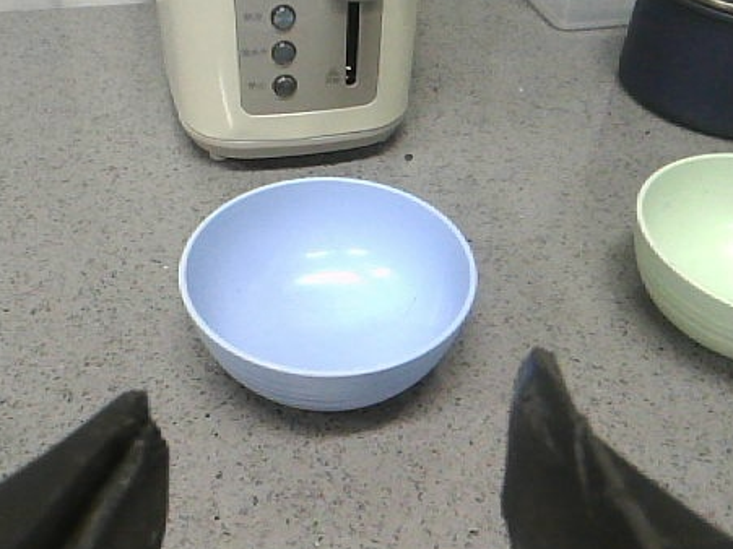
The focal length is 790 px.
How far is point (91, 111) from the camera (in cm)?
55.1
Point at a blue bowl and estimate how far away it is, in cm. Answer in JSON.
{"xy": [330, 286], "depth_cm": 41.0}
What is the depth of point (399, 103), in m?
0.501
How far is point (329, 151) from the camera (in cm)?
52.3
